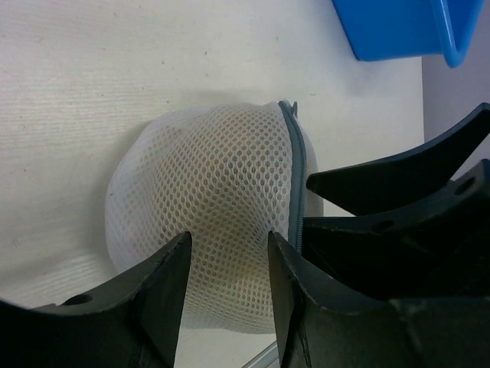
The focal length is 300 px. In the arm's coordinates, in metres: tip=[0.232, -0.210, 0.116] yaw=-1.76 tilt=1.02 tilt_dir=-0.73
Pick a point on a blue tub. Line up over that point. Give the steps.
Blue tub: at (383, 30)
Where the gripper would land: (211, 230)
Offset right in the image ≈ 0.281 m
Offset up in the image ≈ 0.217 m
Image right, in the arm's axes = (cos(yaw), sin(yaw)) = (cos(-1.76), sin(-1.76)) = (-0.188, -0.982)
Image up, in the arm's axes = (-sin(yaw), cos(yaw)) = (0.982, -0.188)
Move = offset right × image right + offset up × image up = 0.281 × (-0.188, -0.982) + 0.217 × (0.982, -0.188) = (0.160, -0.317) m
Target = tip + move = (0.232, -0.210) + (0.160, -0.317) = (0.392, -0.527) m
Distance to move = √(0.160² + (-0.317)²) = 0.355 m
Lined up to begin with (within 0.02 m)? 0.355 ≥ 0.02, so no
